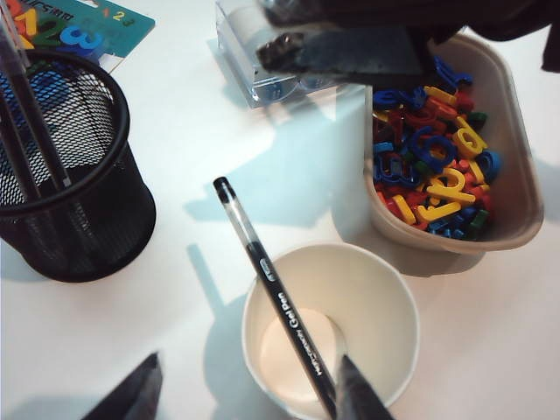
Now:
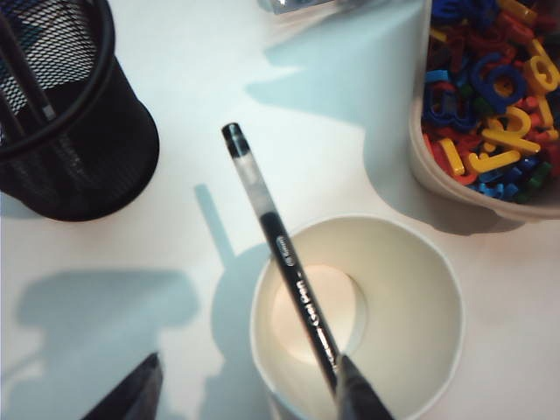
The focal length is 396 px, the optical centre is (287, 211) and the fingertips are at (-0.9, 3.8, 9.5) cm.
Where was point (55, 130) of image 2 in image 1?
[72, 193]
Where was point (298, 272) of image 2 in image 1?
[279, 287]
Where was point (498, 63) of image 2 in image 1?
[431, 134]
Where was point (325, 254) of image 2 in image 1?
[304, 293]
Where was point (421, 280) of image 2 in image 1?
[383, 298]
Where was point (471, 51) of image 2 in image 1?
[408, 127]
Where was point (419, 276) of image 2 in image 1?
[381, 296]
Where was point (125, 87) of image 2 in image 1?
[133, 166]
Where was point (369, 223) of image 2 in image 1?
[337, 251]
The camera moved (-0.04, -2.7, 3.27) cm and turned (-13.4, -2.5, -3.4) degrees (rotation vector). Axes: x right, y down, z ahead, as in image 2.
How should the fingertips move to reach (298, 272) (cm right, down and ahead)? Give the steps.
Same point in image 1: (279, 287)
Lens distortion: small
Without the rotation = (279, 287) rotated by (13.4, 2.5, 3.4) degrees = (295, 193)
Parallax in y = 193 - 272 = -79 px
Pixels from centre = 193 - 211 = -18 px
Depth = (focal length · move down - pixels from centre · move ahead) / parallax = (396 · (-2.7) - (-18) · 3.27) / (-79) = (-1069.2 - (-58.86)) / (-79) = -1010.34 / (-79) = 12.8 cm
Right of the camera = (x - centre x) · depth / focal length = (298 - 287) · 12.8 / 396 = 0.4 cm
Down from the camera = (y - centre y) · depth / focal length = (272 - 211) · 12.8 / 396 = 2.0 cm
Offset = (right, down, depth) - fingertips = (0.4, 2.0, 12.8) - (-0.9, 3.8, 9.5) = (1.3, -1.8, 3.3) cm
Between the fingers? no
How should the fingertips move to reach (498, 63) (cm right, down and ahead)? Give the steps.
Same point in image 1: (431, 134)
Lens distortion: small
Without the rotation = (431, 134) rotated by (13.4, 2.5, 3.4) degrees = (470, 39)
Parallax in x = 470 - 498 = -28 px
Pixels from centre = 470 - 287 = 183 px
Depth = (focal length · move right - pixels from centre · move ahead) / parallax = (396 · (-0.04) - 183 · 3.27) / (-28) = (-15.84 - 598.41) / (-28) = -614.25 / (-28) = 21.9 cm
Right of the camera = (x - centre x) · depth / focal length = (498 - 287) · 21.9 / 396 = 11.7 cm
Down from the camera = (y - centre y) · depth / focal length = (63 - 211) · 21.9 / 396 = -8.2 cm
Offset = (right, down, depth) - fingertips = (11.7, -8.2, 21.9) - (-0.9, 3.8, 9.5) = (12.6, -12.0, 12.4) cm
Between the fingers? no
